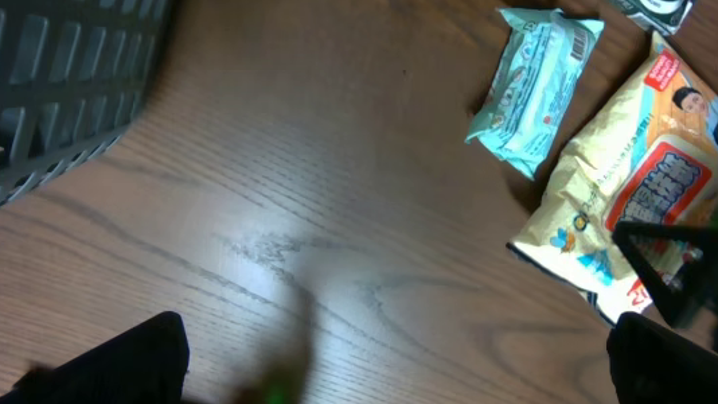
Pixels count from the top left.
Looking through the camera, the teal packet seen at (550,43) is about 300 mm away.
The left-right offset of the snack bag seen at (647,162) with respect to the end effector is 192 mm right.
The horizontal offset in the image from the tool tip to the teal packet seen at (550,43) is 108 mm right.
Counting only the direction the gripper points, the snack bag seen at (647,162) is ahead of the jaw tips by 233 mm.
